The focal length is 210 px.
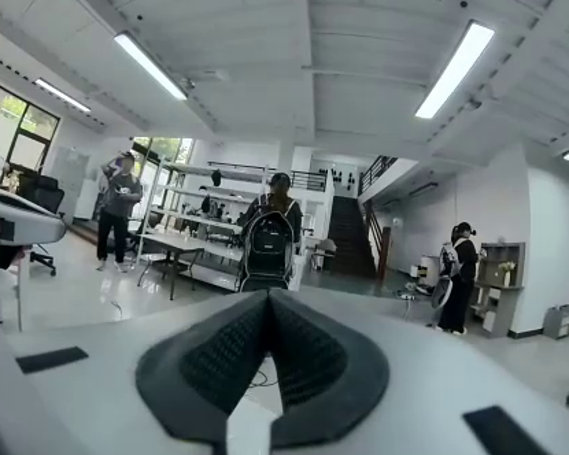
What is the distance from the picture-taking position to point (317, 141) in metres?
3.21

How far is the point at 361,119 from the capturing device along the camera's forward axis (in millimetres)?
2682

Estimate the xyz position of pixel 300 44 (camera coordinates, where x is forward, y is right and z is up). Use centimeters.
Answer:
(141.0, 17.6, 161.6)

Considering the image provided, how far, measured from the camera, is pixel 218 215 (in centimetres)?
309.8

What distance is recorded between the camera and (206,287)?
116.84 inches

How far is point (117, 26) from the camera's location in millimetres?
1107

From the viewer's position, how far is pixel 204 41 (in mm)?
1536

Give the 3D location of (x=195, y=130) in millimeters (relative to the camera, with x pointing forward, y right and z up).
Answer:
(3553, -1762, 1868)

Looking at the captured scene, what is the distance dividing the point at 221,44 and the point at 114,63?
177.5 centimetres

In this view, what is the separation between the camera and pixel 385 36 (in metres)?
1.26

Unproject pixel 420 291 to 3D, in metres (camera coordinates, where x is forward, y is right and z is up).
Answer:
(3.564, 2.529, -1.263)

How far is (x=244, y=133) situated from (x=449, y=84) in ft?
10.05

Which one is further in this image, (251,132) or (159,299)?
(251,132)

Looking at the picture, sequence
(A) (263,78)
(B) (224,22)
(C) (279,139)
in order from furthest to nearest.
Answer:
(C) (279,139), (A) (263,78), (B) (224,22)

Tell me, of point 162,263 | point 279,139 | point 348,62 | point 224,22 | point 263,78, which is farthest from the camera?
point 279,139

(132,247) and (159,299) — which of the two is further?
(132,247)

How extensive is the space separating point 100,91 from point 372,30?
4360 millimetres

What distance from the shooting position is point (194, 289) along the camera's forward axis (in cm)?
274.0

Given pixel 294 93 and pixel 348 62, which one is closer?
pixel 348 62

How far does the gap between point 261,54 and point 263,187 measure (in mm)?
1749

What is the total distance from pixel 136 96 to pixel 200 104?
50.30 inches

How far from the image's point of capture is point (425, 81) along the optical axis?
166.5 centimetres

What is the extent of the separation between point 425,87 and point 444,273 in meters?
2.39
